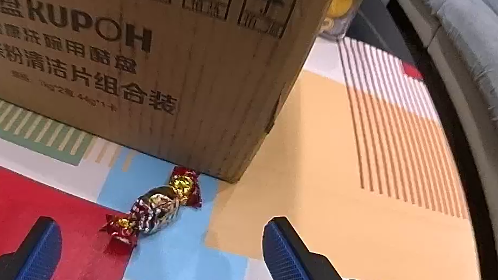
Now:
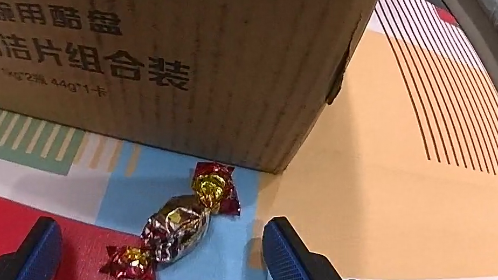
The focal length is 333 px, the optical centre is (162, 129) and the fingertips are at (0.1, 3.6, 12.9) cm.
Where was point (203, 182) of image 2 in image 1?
[176, 181]
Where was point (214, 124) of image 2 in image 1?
[189, 140]
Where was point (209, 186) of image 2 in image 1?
[181, 184]
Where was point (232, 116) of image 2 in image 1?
[201, 135]
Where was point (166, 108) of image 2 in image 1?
[157, 125]
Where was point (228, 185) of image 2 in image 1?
[194, 184]
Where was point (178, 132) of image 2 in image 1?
[163, 143]
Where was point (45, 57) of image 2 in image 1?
[78, 78]
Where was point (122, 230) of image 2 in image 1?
[115, 209]
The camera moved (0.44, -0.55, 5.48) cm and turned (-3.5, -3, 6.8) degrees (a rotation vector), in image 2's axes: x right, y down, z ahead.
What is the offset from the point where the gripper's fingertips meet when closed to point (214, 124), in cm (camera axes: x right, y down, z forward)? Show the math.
In image 1: (189, 140)
Lens distortion: small
Corrected for the turn = (189, 140) rotated by (3.5, 3, -6.8) degrees = (207, 115)
Shift in y = 115 - 124 = -9 px, too small to triangulate
Estimated depth: about 12.3 cm
Right of the camera = (x - centre x) * depth / focal length = (214 - 162) * 12.3 / 333 = 1.9 cm
Down from the camera = (y - centre y) * depth / focal length = (124 - 129) * 12.3 / 333 = -0.2 cm
From the fingertips = (right, down, depth) - fingertips = (1.9, -0.2, 12.3) - (0.1, 3.6, 12.9) = (1.8, -3.8, -0.6) cm
Between the fingers? no
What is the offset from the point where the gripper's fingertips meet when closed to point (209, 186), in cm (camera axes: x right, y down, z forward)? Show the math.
In image 1: (181, 184)
Lens distortion: small
Corrected for the turn = (181, 184) rotated by (3.5, 3, -6.8) degrees = (203, 160)
Shift in y = 160 - 186 = -26 px
Pixels from centre = 160 - 129 = 31 px
Depth = (focal length * move down - pixels from centre * move ahead) / shift = (333 * (-0.55) - 31 * 5.48) / (-26) = (-183.15 - 169.88) / (-26) = -353.03 / (-26) = 13.6 cm
Right of the camera = (x - centre x) * depth / focal length = (209 - 162) * 13.6 / 333 = 1.9 cm
Down from the camera = (y - centre y) * depth / focal length = (186 - 129) * 13.6 / 333 = 2.3 cm
From the fingertips = (right, down, depth) - fingertips = (1.9, 2.3, 13.6) - (0.1, 3.6, 12.9) = (1.8, -1.3, 0.7) cm
Between the fingers? maybe
